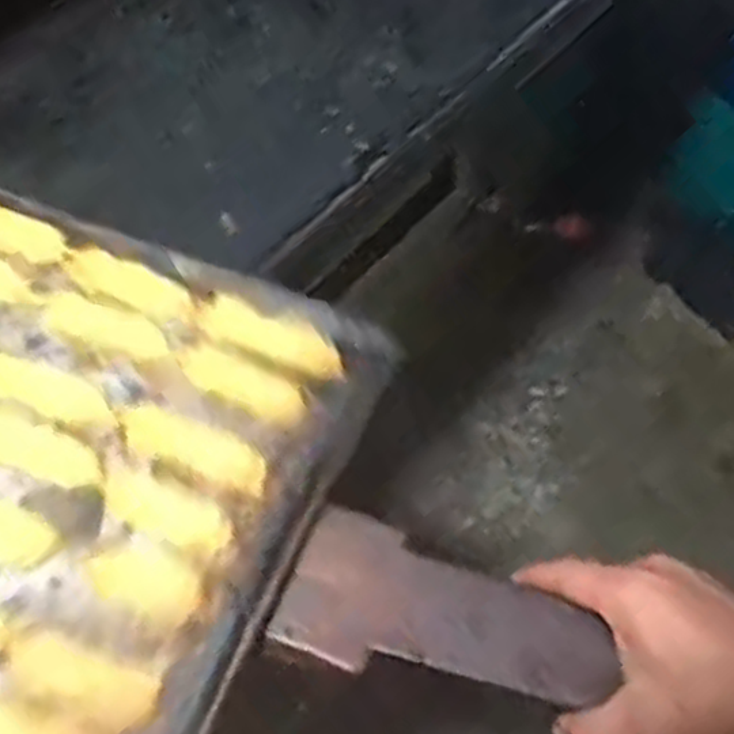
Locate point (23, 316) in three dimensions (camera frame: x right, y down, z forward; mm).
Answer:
(-183, -28, 543)

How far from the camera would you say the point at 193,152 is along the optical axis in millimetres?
676

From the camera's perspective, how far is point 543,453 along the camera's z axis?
4.947ft

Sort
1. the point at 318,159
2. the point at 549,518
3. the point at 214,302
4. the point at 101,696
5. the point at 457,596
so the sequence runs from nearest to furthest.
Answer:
the point at 101,696 → the point at 457,596 → the point at 214,302 → the point at 318,159 → the point at 549,518

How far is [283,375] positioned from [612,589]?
0.652 feet

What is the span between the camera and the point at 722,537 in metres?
1.537

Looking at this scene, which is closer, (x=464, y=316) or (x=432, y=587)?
(x=432, y=587)

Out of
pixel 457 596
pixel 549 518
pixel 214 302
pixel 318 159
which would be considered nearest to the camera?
pixel 457 596

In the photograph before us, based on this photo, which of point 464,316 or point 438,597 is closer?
point 438,597

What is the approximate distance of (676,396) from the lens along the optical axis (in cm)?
153.6

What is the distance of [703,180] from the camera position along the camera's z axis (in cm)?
172.5

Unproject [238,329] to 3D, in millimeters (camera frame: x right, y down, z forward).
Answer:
(-68, -20, 537)

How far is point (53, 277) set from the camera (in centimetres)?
55.2

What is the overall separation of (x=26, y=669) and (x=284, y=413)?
166 millimetres

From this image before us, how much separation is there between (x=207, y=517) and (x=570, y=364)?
45.64 inches

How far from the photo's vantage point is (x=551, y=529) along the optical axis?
148.6cm

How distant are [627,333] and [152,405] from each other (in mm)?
1206

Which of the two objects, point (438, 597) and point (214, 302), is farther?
point (214, 302)

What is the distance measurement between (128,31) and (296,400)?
1.114 ft

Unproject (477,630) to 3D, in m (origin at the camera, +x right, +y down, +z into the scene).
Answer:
(0.054, 0.126, 0.477)

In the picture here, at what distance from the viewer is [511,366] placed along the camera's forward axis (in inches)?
62.24

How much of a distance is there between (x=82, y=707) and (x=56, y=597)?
0.055 m

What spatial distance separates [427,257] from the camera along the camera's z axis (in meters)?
1.563
